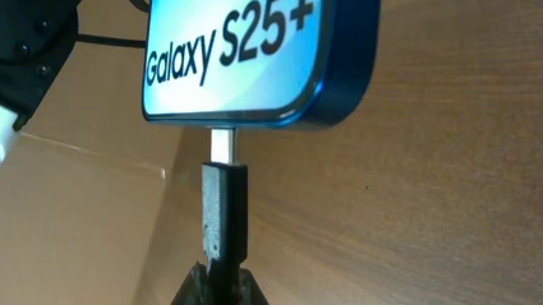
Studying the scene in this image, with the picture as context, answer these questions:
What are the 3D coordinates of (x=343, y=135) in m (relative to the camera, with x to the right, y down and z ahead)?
(0.076, -0.018, 0.459)

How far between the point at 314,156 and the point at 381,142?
3.78 inches

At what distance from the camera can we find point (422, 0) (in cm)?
41.3

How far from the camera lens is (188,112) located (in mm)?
80

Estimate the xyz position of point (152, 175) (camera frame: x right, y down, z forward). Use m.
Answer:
(-0.248, 0.048, 0.845)

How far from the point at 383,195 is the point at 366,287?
0.08 m

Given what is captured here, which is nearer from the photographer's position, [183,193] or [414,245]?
[414,245]

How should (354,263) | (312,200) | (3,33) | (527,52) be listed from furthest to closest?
1. (312,200)
2. (354,263)
3. (527,52)
4. (3,33)

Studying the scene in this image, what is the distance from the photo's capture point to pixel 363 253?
0.40 meters

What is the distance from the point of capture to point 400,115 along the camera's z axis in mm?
401

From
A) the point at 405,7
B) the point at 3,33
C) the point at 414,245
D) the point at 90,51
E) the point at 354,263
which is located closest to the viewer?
the point at 3,33

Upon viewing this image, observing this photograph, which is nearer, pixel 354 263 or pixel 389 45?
pixel 354 263

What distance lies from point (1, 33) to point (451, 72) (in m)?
0.34

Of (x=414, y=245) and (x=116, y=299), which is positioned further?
(x=116, y=299)

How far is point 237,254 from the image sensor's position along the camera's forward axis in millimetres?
87

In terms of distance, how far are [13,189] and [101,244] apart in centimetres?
20.1

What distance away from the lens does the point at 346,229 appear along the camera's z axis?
41.9cm

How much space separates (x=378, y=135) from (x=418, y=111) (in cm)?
4.6

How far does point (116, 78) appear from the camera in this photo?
77.7 centimetres

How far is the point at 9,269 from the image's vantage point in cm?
73.7

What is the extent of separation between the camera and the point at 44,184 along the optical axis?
2.435 feet

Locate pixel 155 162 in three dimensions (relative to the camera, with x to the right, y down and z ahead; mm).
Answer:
(-242, 21, 843)

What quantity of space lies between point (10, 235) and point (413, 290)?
710 mm
